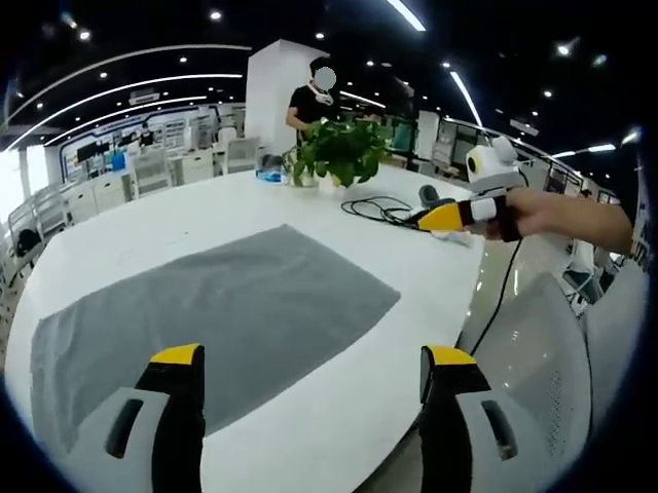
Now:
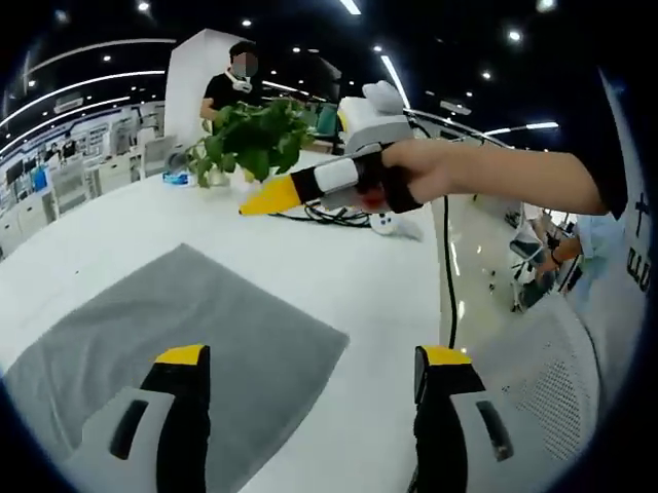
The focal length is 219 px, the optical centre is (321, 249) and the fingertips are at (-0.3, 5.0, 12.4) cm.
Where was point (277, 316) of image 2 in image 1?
[353, 277]
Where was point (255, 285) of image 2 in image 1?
[342, 256]
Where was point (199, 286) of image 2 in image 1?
[300, 252]
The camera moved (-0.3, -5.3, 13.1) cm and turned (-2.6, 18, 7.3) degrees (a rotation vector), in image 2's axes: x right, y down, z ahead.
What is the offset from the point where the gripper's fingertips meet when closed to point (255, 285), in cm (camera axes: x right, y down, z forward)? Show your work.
In image 1: (342, 256)
Lens distortion: small
Without the rotation = (342, 256) rotated by (2.6, -18, -7.3) degrees = (273, 248)
Disparity in y = 248 - 285 = -37 px
Pixels from centre = 248 - 249 = -1 px
Depth = (focal length · move down - pixels from centre · move ahead) / disparity = (219 · (-5.3) - (-1) · 13.1) / (-37) = (-1160.7 - (-13.1)) / (-37) = -1147.6 / (-37) = 31.0 cm
Right of the camera ≈ -9.8 cm
Down from the camera ≈ 5.3 cm
From the fingertips = (right, down, depth) - fingertips = (-9.8, 5.3, 31.0) - (-0.3, 5.0, 12.4) = (-9.5, 0.3, 18.6) cm
Between the fingers? no
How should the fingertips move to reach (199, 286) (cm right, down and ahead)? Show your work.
In image 1: (300, 252)
Lens distortion: too large to triangulate
Estimated depth ≈ 28.0 cm
Right of the camera ≈ -17.7 cm
Down from the camera ≈ 5.4 cm
From the fingertips = (right, down, depth) - fingertips = (-17.7, 5.4, 28.0) - (-0.3, 5.0, 12.4) = (-17.4, 0.4, 15.6) cm
Between the fingers? no
